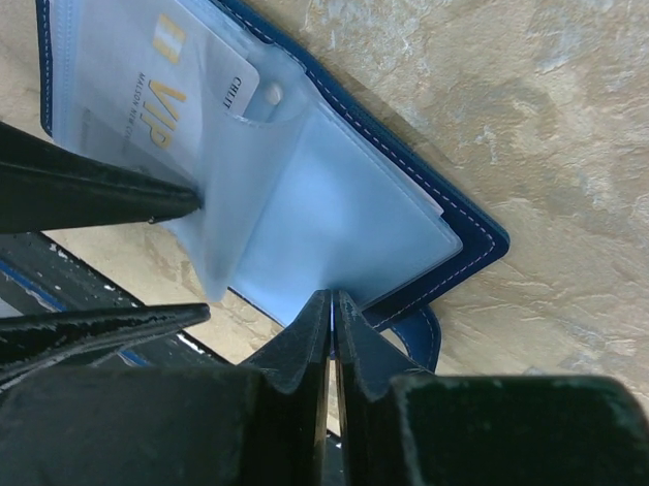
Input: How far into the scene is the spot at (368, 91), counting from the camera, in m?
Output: I'd say 0.108 metres.
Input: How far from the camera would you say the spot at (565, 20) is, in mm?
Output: That's 82 millimetres.
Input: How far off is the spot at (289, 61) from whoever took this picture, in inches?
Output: 4.2 inches, roughly.
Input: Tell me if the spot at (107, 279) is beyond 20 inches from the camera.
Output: No.
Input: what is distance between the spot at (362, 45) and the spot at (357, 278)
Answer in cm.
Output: 7.1 centimetres or so.
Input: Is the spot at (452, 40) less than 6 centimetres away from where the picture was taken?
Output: No.
